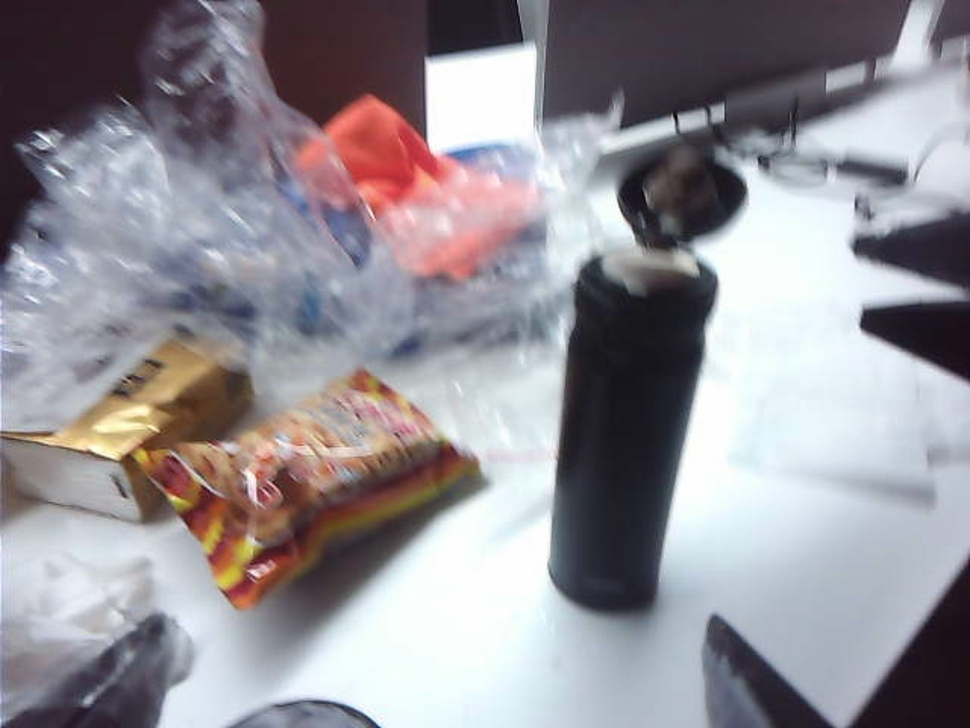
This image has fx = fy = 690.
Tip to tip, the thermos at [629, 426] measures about 21 cm.
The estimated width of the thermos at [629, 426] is 6 cm.
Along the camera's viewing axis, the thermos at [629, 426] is 31 cm out.
